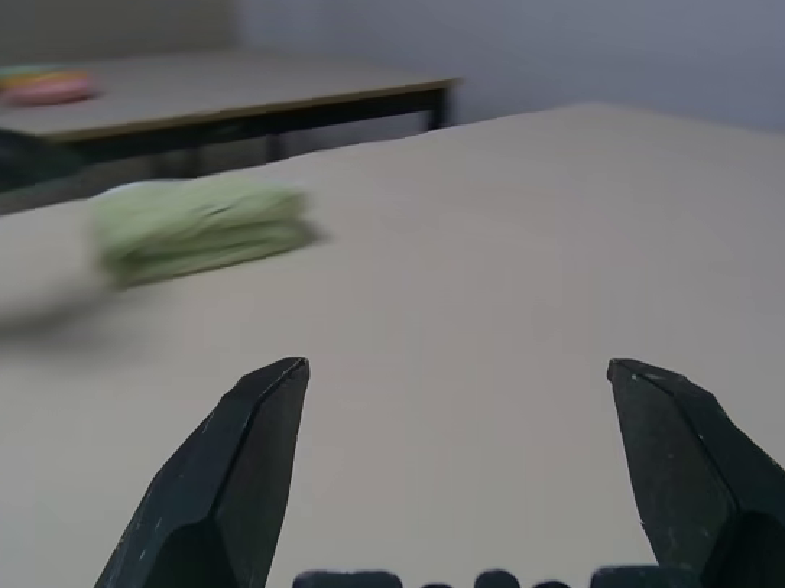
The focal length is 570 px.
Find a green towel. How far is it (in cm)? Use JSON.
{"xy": [159, 230], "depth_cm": 48.7}
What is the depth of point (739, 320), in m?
0.41
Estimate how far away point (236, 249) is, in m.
0.52
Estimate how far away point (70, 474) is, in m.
0.28
